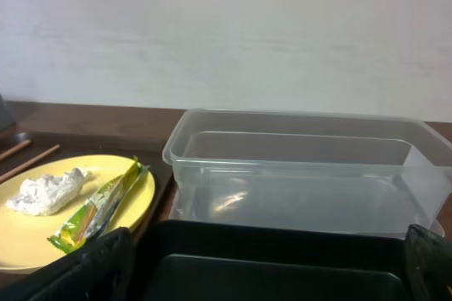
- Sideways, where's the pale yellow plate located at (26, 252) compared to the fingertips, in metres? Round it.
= left: 0.23
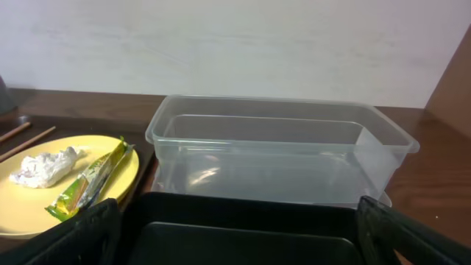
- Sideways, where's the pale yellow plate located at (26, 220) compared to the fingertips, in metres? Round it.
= left: 0.23
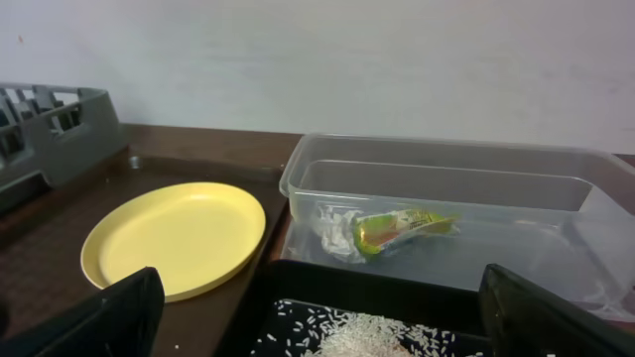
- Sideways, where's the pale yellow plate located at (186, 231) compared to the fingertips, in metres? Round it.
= left: 0.15
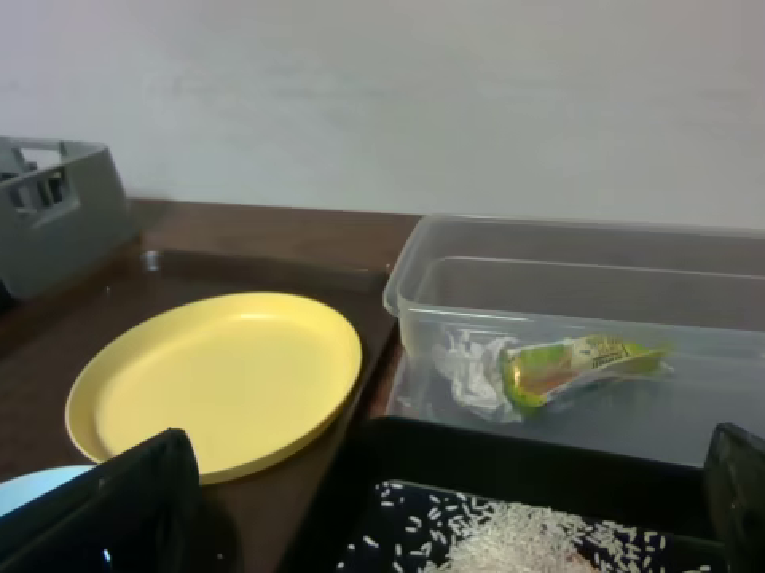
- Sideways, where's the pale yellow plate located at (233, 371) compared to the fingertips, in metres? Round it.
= left: 0.15
